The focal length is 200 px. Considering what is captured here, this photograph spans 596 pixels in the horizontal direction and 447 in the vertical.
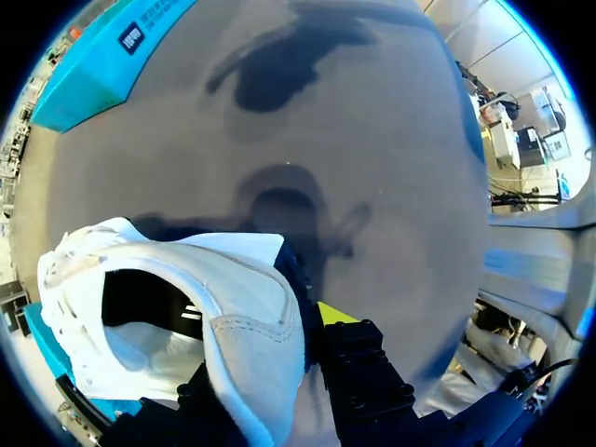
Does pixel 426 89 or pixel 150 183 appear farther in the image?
pixel 426 89

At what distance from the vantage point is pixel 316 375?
0.215 m

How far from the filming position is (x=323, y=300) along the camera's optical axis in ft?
0.689

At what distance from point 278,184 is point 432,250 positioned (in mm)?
216

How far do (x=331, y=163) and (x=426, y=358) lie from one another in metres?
0.352

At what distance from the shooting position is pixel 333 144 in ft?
0.668

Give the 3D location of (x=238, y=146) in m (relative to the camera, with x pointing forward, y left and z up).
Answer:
(0.196, 0.063, 0.089)

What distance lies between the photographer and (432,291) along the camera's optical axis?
0.222 meters

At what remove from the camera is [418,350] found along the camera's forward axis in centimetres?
22.6

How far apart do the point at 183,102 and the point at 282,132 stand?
0.144m

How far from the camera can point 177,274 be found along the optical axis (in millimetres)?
69

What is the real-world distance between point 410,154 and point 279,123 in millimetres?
167

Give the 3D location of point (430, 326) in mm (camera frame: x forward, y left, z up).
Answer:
(225, -209, -152)

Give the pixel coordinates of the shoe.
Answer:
[187,308]

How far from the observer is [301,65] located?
0.643ft

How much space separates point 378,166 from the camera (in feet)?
0.683
